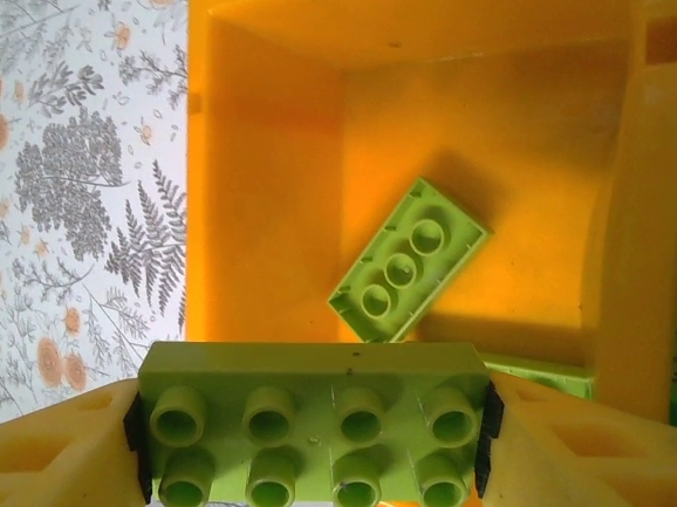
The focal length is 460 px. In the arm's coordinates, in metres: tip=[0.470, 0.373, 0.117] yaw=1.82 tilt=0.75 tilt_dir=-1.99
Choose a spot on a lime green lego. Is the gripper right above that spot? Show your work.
Lime green lego: at (274, 425)
Spot straight below the gripper: (311, 399)
Offset right in the picture ≈ 0.002 m
Offset up in the picture ≈ 0.000 m
Picture right, in the arm's axes = (cos(yaw), sin(yaw)) = (cos(1.82), sin(1.82)) = (-0.247, 0.969)
Picture up, in the arm's axes = (-sin(yaw), cos(yaw)) = (-0.969, -0.247)
Move = offset right × picture right + offset up × picture up = 0.002 × (-0.247, 0.969) + 0.000 × (-0.969, -0.247) = (0.000, 0.002) m
New position = tip + move = (0.470, 0.373) + (0.000, 0.002) = (0.470, 0.375) m
Distance to move = √(0.000² + 0.002²) = 0.002 m
Lined up (within 0.02 m)? 0.002 < 0.02, so yes
